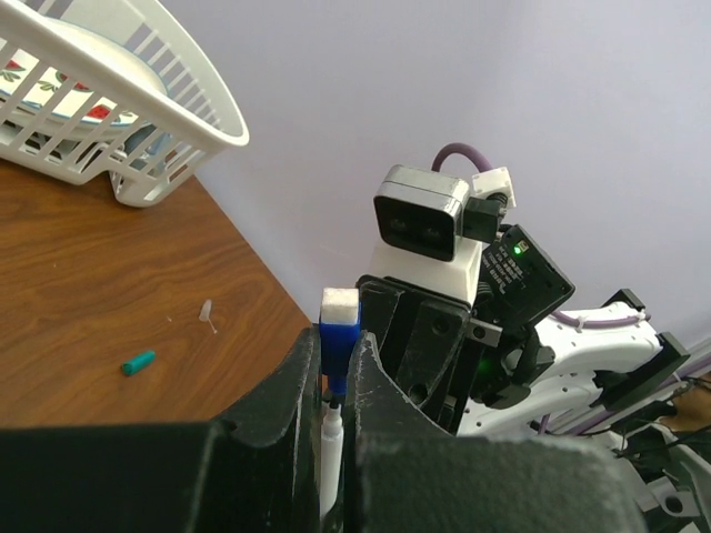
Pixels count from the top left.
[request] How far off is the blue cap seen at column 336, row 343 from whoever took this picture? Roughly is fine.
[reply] 5 inches
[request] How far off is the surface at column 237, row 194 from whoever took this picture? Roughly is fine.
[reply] 31 inches
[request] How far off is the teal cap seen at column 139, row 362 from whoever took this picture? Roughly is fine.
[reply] 16 inches
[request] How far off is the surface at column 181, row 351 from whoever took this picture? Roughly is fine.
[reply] 18 inches
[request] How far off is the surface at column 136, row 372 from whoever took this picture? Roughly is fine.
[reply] 16 inches
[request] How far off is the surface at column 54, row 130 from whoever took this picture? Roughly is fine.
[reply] 17 inches
